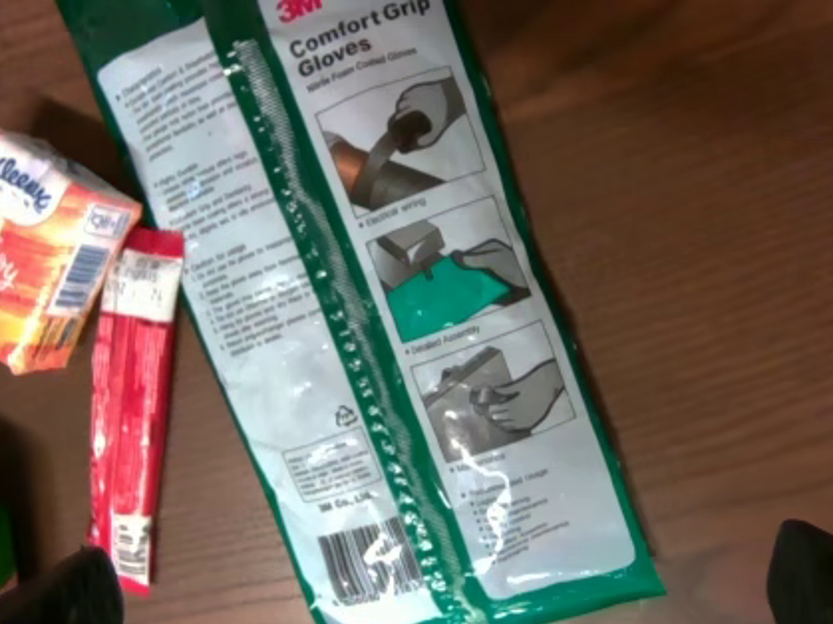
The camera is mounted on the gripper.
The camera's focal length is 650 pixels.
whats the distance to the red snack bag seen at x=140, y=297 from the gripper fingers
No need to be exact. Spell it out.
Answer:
Nineteen centimetres
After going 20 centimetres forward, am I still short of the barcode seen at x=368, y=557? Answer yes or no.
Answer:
No
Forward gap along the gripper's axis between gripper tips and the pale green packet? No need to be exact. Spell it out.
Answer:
Fourteen centimetres
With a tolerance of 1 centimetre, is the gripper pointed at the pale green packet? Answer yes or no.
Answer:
No
